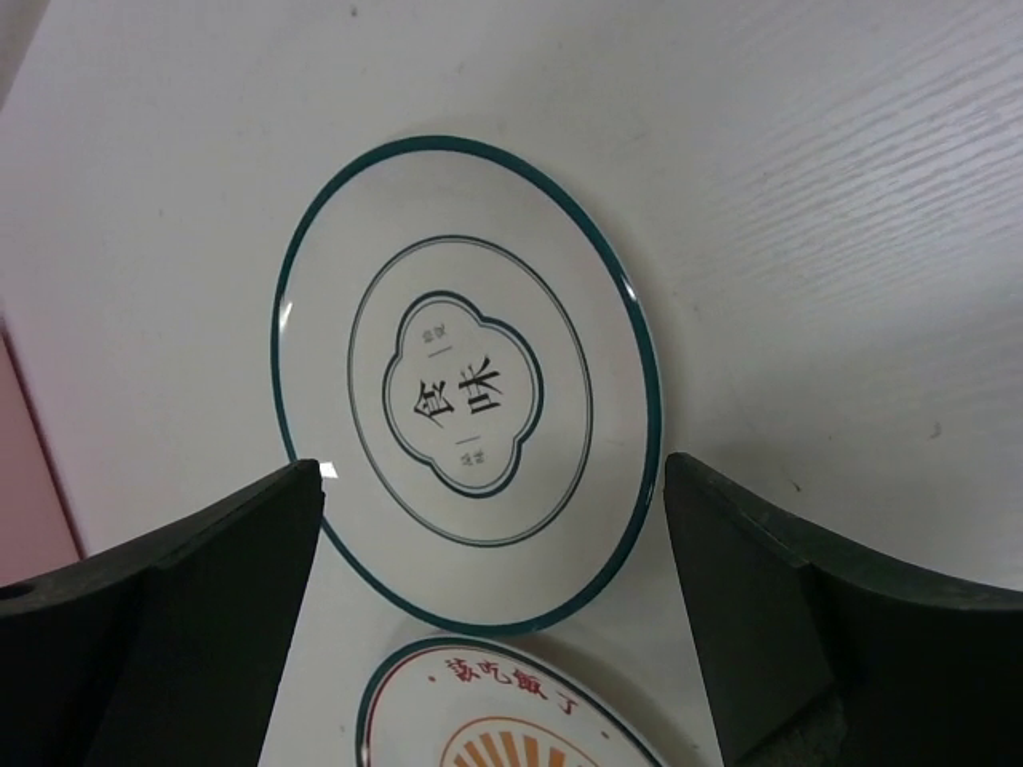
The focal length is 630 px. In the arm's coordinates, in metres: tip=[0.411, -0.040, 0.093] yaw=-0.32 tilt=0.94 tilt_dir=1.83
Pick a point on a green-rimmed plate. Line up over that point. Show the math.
Green-rimmed plate: pixel (464, 350)
Where the gripper would land: (613, 428)
Gap right in the picture ≈ -0.059 m
Gap up in the picture ≈ 0.023 m
Picture right, in the arm's axes = (cos(yaw), sin(yaw)) = (cos(-0.32), sin(-0.32)) = (0.949, -0.315)
Picture up, in the arm's axes = (-sin(yaw), cos(yaw)) = (0.315, 0.949)
Move = gap right * picture right + gap up * picture up = -0.059 * (0.949, -0.315) + 0.023 * (0.315, 0.949) = (-0.049, 0.040) m
Target = tip + move = (0.411, -0.040) + (-0.049, 0.040) = (0.362, 0.000) m
Distance to move = sqrt((-0.049)^2 + 0.040^2) = 0.063 m
Lined up before the move (within 0.02 m)? 0.063 >= 0.02, so no
